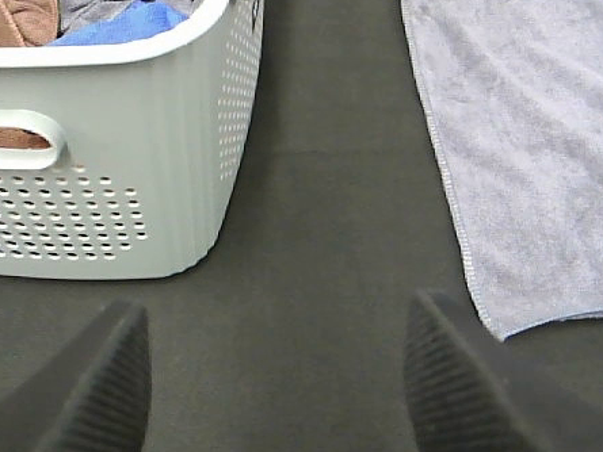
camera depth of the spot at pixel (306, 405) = 37.4 cm
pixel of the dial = not in frame
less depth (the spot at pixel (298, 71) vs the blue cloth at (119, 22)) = the blue cloth at (119, 22)
